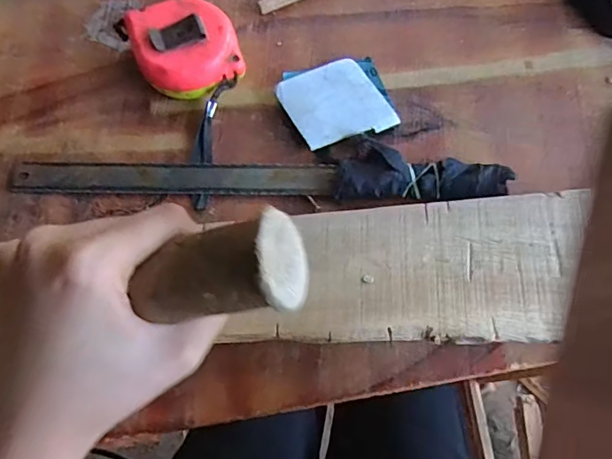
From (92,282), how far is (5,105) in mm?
228

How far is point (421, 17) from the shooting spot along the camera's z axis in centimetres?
36.0

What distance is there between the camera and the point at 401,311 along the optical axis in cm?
26.2

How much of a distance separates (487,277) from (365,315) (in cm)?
6.9

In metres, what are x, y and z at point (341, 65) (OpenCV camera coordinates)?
(0.024, -0.112, 0.339)

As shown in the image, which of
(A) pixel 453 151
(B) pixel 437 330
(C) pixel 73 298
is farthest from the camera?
(A) pixel 453 151

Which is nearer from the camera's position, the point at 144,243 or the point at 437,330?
the point at 144,243

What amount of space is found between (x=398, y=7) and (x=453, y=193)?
0.156 metres

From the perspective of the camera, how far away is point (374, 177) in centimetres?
30.0

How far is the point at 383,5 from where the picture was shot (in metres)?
0.363

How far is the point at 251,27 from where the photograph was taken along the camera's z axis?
0.356 metres

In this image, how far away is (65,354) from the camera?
176 millimetres

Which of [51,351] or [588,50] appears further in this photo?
[588,50]

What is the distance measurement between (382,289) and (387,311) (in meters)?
0.012

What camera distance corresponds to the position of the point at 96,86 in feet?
1.115

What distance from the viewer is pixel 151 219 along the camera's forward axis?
191mm

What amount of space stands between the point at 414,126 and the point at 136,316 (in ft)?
0.718

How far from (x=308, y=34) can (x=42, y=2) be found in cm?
20.1

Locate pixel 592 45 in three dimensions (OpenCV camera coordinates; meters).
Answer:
(0.198, -0.127, 0.347)

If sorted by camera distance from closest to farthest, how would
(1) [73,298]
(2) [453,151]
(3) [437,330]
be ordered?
(1) [73,298] → (3) [437,330] → (2) [453,151]

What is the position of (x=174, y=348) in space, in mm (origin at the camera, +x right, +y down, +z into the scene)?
(-51, 47, 194)

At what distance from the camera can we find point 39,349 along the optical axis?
0.583 feet

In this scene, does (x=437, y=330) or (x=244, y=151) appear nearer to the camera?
(x=437, y=330)
